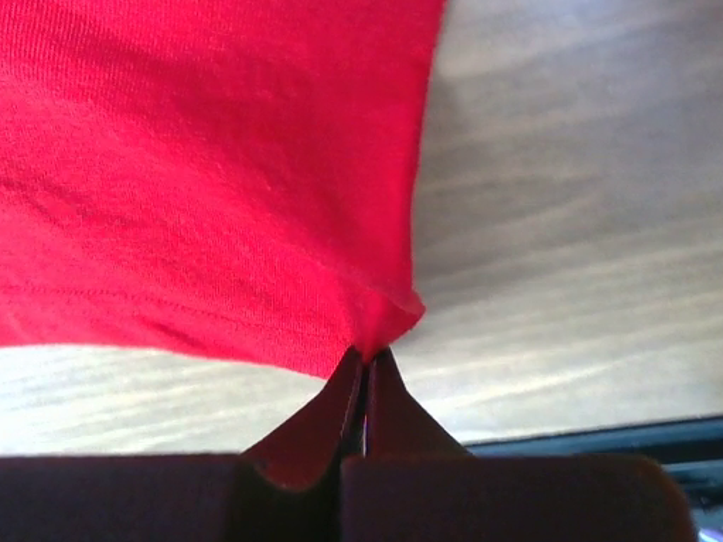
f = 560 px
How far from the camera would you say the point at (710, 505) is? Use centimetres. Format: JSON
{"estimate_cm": 21.9}
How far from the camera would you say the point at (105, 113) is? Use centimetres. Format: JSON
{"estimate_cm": 11.0}
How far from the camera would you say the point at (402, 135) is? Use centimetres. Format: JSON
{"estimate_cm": 11.1}
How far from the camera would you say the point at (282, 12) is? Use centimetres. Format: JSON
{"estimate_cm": 9.5}
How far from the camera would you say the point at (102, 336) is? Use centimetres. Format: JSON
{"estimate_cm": 16.7}
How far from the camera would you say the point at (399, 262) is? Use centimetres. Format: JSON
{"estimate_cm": 13.4}
